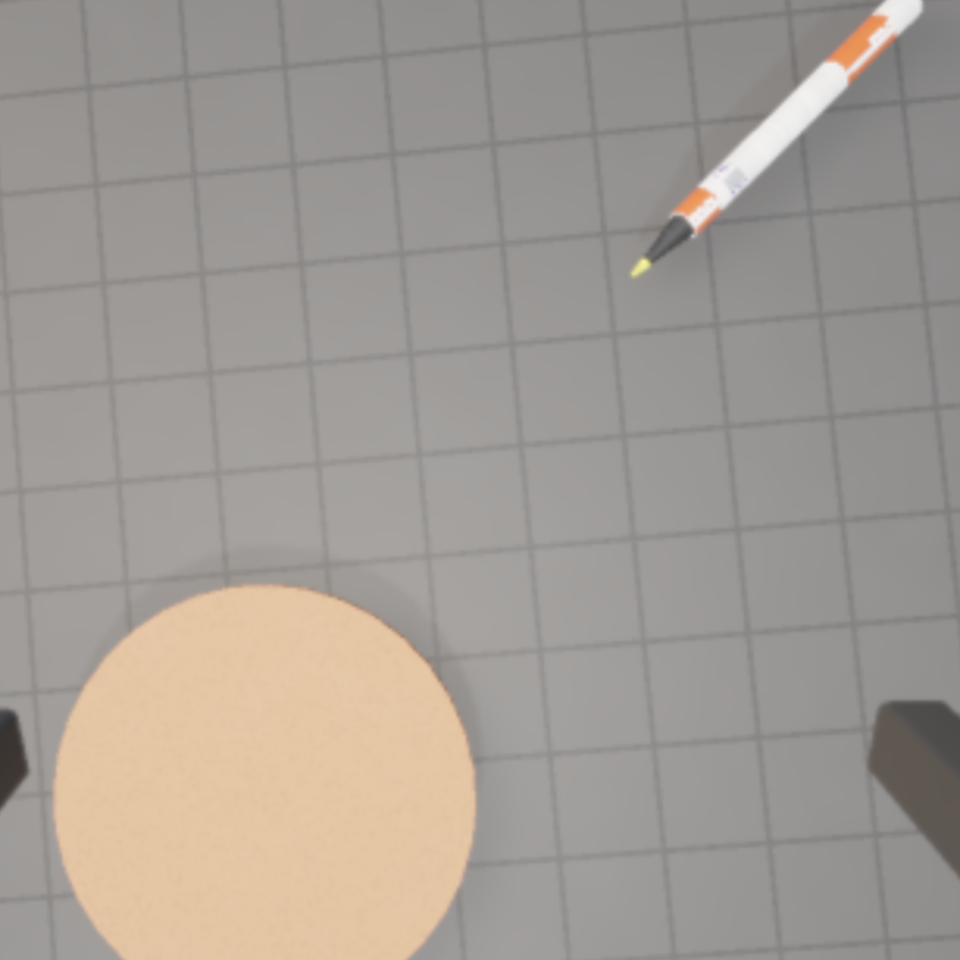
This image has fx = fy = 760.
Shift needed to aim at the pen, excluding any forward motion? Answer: right 8.1 cm; up 8.9 cm
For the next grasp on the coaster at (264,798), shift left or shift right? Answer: left
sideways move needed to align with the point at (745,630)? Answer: right 7.4 cm
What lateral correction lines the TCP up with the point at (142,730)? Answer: left 7.2 cm
